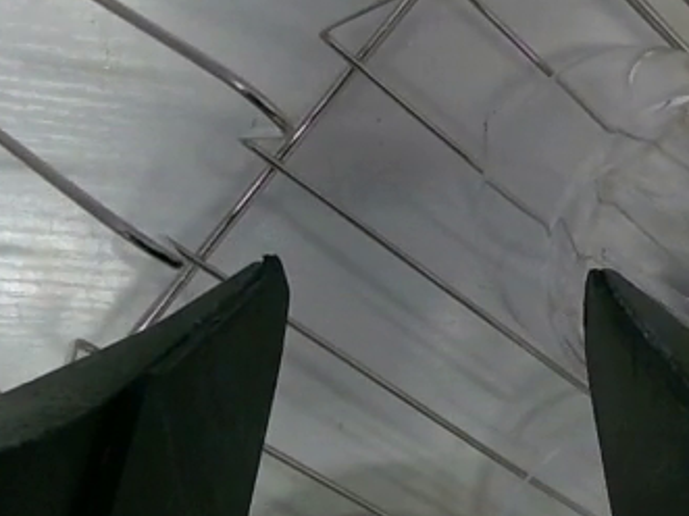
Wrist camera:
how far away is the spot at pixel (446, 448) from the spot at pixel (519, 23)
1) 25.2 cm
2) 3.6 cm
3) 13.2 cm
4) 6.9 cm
3

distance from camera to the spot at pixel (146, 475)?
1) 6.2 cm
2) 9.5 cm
2

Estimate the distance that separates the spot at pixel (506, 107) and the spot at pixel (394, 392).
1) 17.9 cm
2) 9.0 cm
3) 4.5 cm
2

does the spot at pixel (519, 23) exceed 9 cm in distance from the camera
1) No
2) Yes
2

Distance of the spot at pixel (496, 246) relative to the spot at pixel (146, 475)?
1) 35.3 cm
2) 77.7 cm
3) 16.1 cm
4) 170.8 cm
3

